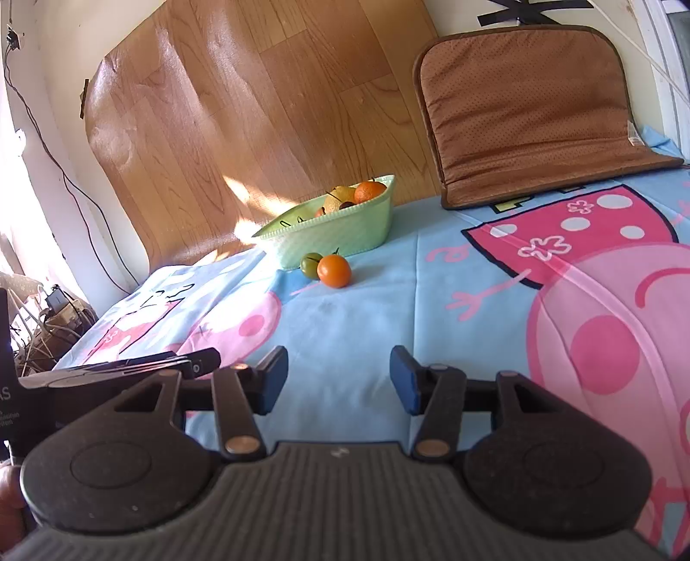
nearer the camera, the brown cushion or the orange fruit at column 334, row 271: The orange fruit
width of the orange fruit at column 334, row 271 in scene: 31mm
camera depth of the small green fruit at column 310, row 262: 323mm
